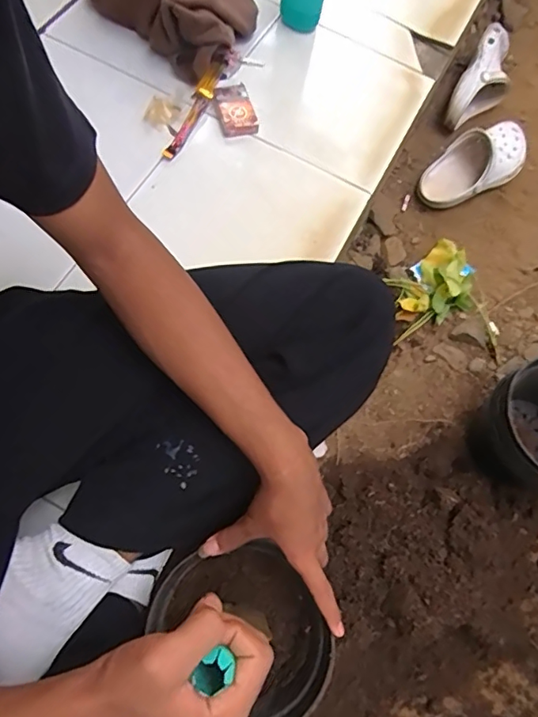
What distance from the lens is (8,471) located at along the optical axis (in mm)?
450

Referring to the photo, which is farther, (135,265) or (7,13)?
(135,265)

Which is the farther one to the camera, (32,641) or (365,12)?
(365,12)

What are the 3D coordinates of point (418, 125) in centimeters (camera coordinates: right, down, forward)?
(33.3, -51.8, 114.6)

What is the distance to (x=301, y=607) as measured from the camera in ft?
1.777

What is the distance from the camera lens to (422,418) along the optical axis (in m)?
0.860

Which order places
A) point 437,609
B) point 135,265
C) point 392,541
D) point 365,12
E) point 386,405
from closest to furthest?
point 135,265 < point 437,609 < point 392,541 < point 386,405 < point 365,12

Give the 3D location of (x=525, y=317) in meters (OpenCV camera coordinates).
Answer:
(0.471, -0.075, 0.945)

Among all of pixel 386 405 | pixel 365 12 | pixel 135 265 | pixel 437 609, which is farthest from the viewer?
pixel 365 12

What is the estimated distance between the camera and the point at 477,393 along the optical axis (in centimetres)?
87.6

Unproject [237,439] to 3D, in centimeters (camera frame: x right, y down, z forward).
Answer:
(-2.7, 7.1, 45.0)

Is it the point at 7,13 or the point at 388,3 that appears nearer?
the point at 7,13

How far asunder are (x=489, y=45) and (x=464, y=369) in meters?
0.693

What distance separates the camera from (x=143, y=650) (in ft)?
0.961

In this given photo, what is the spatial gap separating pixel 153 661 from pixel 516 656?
652 millimetres

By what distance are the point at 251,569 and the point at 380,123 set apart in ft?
2.404

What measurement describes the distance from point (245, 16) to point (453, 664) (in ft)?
3.404

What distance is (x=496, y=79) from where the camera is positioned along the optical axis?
3.487 ft

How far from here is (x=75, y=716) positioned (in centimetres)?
29.9

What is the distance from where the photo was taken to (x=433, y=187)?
1.008 metres

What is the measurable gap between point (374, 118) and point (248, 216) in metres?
0.305

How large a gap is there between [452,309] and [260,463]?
617 mm

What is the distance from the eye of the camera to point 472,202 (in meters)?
1.029
